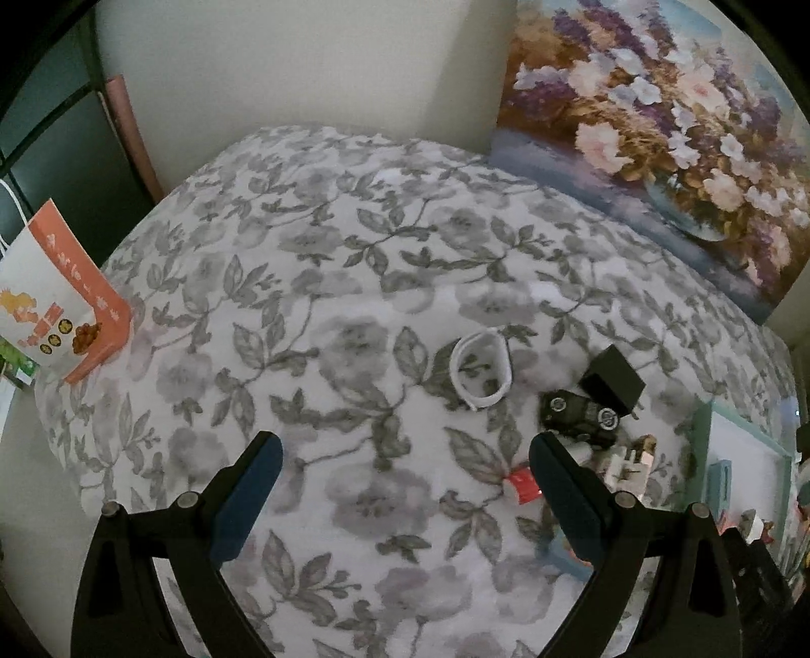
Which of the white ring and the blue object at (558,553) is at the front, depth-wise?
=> blue object
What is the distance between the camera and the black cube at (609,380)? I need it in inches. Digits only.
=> 8.2
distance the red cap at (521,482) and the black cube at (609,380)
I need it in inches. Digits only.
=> 4.3
